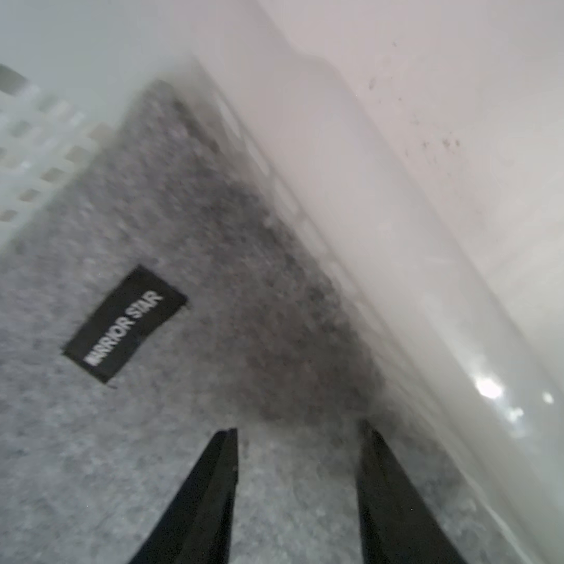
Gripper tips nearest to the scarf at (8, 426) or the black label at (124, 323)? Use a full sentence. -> For the scarf at (8, 426) versus the black label at (124, 323), the item nearer the tool tip is the black label.
